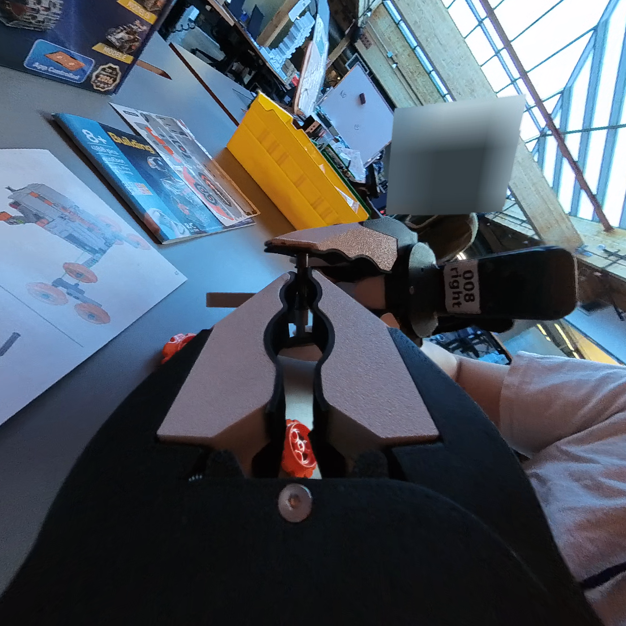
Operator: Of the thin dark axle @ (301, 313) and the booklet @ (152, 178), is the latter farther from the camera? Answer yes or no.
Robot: Yes.
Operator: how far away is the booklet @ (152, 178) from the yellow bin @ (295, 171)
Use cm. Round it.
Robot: 27 centimetres.
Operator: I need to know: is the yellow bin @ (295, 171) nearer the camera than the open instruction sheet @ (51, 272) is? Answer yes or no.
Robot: No.
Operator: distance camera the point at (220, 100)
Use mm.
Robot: 669 millimetres.
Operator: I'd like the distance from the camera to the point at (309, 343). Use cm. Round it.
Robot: 15 centimetres.
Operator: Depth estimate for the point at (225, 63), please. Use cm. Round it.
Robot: 356 centimetres.
